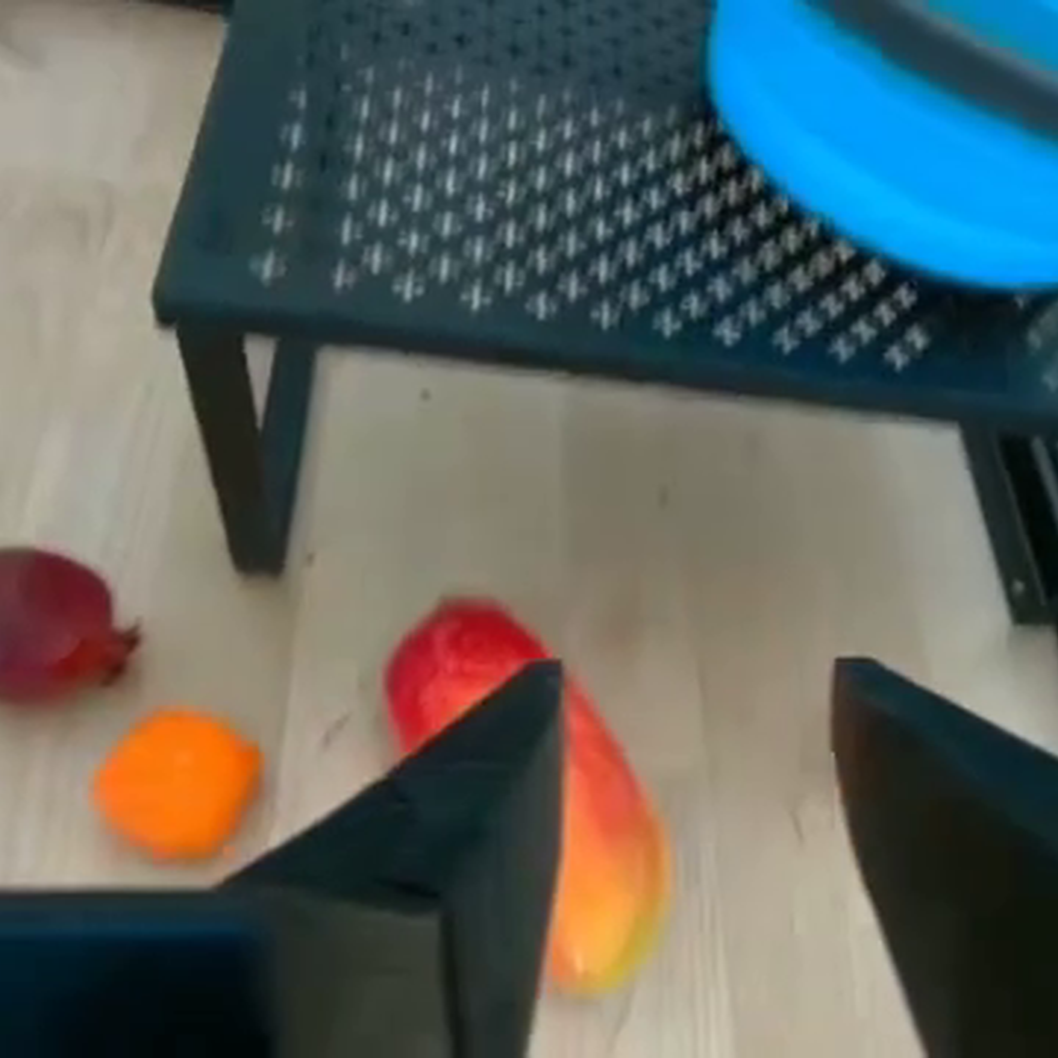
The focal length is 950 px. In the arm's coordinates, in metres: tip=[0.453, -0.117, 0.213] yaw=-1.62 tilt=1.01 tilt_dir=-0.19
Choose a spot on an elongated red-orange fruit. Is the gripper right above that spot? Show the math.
Elongated red-orange fruit: at (459, 656)
Where the gripper would land: (473, 1010)
Gap right in the picture ≈ -0.017 m
Gap up in the picture ≈ 0.083 m
Picture right, in the arm's axes = (cos(yaw), sin(yaw)) = (cos(-1.62), sin(-1.62)) = (-0.049, -0.999)
Picture up, in the arm's axes = (-sin(yaw), cos(yaw)) = (0.999, -0.049)
Move = gap right · picture right + gap up · picture up = -0.017 · (-0.049, -0.999) + 0.083 · (0.999, -0.049) = (0.084, 0.013) m
New position = tip + move = (0.453, -0.117) + (0.084, 0.013) = (0.537, -0.104) m
Length of the move = √(0.084² + 0.013²) = 0.085 m
Lined up (within 0.02 m)? 0.085 ≥ 0.02, so no
